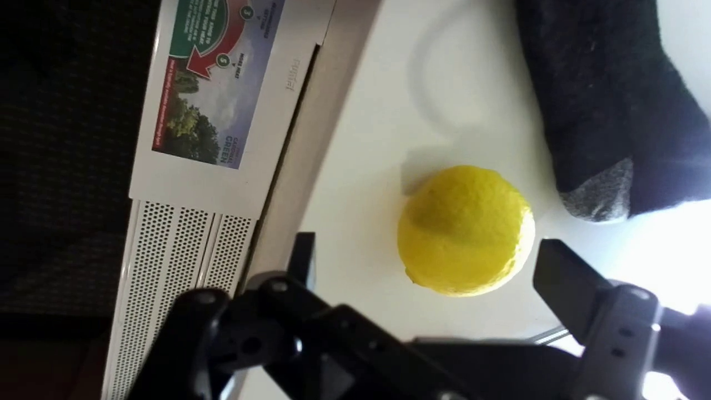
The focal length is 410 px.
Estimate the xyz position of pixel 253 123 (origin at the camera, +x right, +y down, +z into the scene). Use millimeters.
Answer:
(-93, -72, 372)

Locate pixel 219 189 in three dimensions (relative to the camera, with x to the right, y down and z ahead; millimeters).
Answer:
(-133, -12, 396)

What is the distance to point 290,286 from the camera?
114mm

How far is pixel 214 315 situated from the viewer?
3.91 inches

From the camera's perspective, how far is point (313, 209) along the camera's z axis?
0.759ft

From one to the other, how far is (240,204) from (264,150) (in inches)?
2.47

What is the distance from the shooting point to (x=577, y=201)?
0.835ft

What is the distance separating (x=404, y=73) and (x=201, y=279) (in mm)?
341

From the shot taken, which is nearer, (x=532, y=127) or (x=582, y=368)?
(x=582, y=368)

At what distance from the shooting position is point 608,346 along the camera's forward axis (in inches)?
3.46

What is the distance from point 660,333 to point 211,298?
0.392 feet

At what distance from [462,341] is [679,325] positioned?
23.0 centimetres

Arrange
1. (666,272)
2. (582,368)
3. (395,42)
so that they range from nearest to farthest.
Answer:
(582,368) < (395,42) < (666,272)

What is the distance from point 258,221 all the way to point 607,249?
1.053 ft

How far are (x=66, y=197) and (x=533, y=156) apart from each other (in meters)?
1.09

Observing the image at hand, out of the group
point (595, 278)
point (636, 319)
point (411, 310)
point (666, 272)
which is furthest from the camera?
point (666, 272)

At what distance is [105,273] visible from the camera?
1102 millimetres

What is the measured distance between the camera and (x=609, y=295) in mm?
121

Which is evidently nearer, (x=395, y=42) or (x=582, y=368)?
(x=582, y=368)

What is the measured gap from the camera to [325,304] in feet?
0.35

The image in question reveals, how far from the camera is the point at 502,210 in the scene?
0.20 metres

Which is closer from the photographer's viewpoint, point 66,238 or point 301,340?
point 301,340

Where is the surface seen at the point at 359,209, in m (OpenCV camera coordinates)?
(0.002, 0.004, 0.239)
